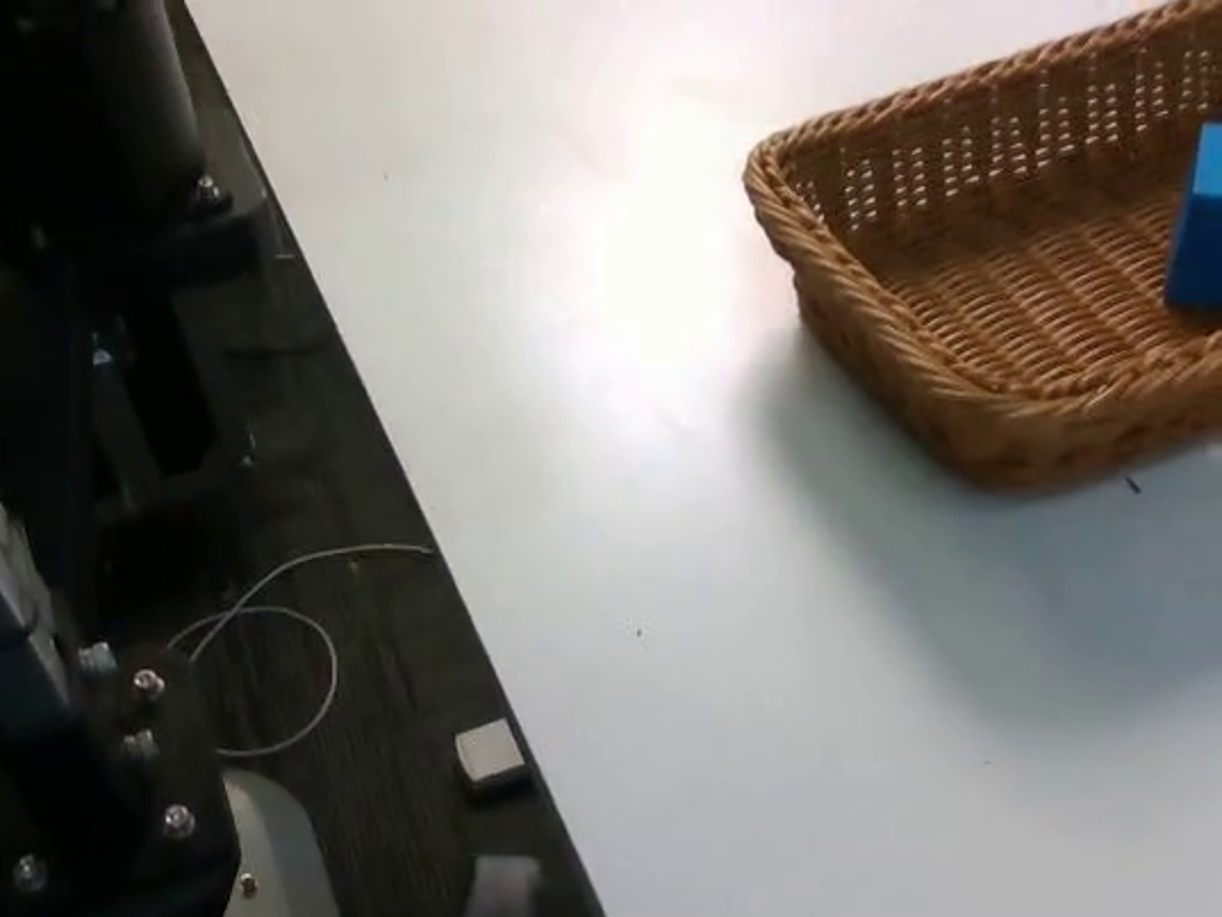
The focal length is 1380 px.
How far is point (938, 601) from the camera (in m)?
0.500
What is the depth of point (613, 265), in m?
0.646
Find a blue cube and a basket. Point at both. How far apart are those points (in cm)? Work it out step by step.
Blue cube: pixel (1200, 217), depth ≈ 54.4 cm
Basket: pixel (1006, 253), depth ≈ 60.9 cm
Offset across the image ≈ 5.1 cm
Depth offset = 60.9 − 54.4 = 6.5 cm
Total distance = √(offset across the image² + depth offset²) = √(5.1² + 6.5²) = 8.3 cm
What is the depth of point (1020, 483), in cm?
52.0
